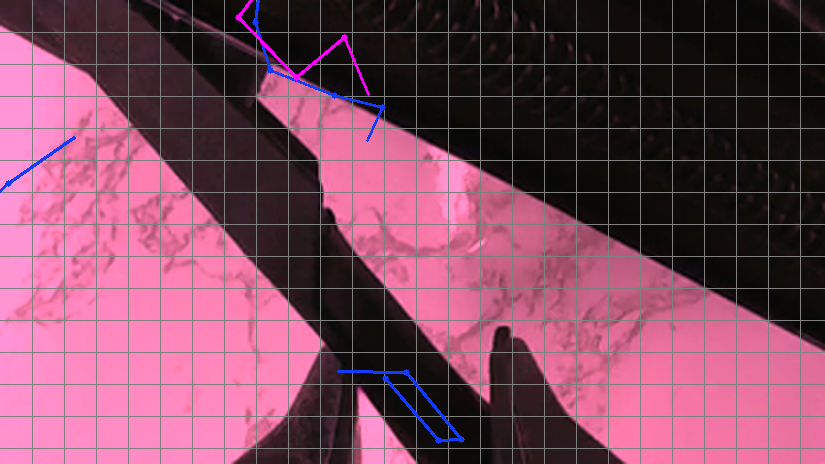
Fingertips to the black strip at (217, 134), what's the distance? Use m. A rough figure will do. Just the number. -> 0.05
